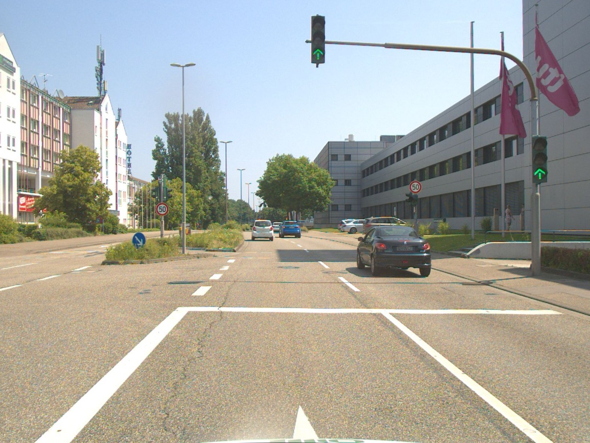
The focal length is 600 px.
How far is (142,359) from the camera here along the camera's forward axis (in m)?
6.54

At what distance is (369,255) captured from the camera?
1776 centimetres

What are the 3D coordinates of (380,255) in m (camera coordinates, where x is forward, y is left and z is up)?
(16.04, -2.29, -0.87)

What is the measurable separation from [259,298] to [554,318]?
209 inches

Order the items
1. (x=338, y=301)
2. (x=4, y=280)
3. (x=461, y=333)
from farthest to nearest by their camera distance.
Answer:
(x=4, y=280) → (x=338, y=301) → (x=461, y=333)

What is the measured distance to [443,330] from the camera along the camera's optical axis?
8593 millimetres

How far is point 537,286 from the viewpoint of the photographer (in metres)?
13.6

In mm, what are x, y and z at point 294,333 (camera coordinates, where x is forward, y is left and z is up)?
(8115, 7, -1446)

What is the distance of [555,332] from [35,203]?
5920 cm

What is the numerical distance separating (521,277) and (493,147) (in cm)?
3348

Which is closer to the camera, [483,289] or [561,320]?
[561,320]

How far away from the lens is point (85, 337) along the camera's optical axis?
7.75m

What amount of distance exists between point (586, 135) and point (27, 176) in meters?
64.3

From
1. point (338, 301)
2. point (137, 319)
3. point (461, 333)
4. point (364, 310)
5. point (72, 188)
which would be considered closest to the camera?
point (461, 333)

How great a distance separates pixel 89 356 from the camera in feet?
21.8

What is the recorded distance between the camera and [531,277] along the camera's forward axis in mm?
15335

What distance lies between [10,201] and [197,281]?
55053 mm

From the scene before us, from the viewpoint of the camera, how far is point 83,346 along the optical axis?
7164mm

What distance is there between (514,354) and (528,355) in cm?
18

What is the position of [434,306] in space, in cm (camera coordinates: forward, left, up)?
(1083, -252, -146)

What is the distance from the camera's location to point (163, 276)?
53.2 feet

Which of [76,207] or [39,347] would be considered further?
[76,207]

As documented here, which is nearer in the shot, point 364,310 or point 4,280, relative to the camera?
point 364,310
